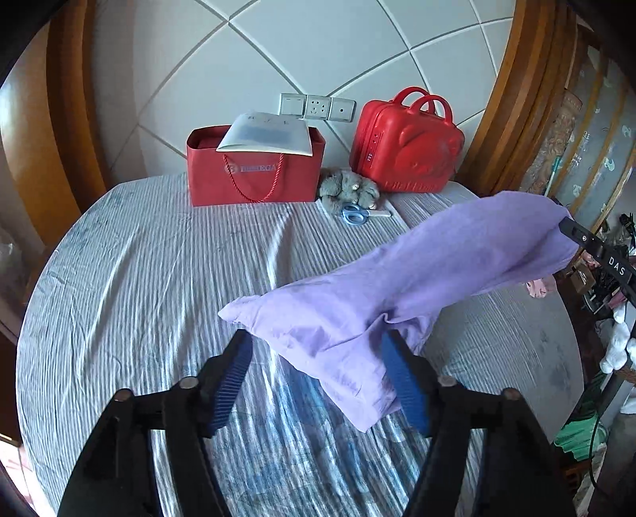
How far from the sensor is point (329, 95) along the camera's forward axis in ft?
2.17

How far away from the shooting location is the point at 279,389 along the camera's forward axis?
286 millimetres

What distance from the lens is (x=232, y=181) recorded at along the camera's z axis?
0.43 m

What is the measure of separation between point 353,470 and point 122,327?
39.1 centimetres

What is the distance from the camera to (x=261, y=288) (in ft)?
1.25

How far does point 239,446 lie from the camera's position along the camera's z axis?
230 millimetres

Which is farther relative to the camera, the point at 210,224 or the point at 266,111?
the point at 266,111

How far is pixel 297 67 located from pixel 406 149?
0.44 m

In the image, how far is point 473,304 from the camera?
1.401 feet

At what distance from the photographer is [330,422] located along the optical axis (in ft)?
0.88

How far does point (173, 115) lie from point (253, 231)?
1.787ft

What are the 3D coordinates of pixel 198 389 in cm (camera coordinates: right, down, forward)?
(-4.1, 4.1, 7.1)

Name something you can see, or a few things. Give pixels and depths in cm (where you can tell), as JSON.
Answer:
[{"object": "purple garment", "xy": [398, 286]}, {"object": "grey plush toy", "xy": [350, 189], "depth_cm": 53.1}, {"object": "red paper bag", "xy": [254, 171], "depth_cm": 43.9}]

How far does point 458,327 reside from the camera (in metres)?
0.39

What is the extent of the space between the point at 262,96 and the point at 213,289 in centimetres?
63.1

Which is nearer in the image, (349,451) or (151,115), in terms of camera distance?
(349,451)

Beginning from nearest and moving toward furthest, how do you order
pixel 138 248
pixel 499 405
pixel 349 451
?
pixel 499 405, pixel 349 451, pixel 138 248

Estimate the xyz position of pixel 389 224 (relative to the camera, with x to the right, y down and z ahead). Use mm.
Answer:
(170, -104, 539)
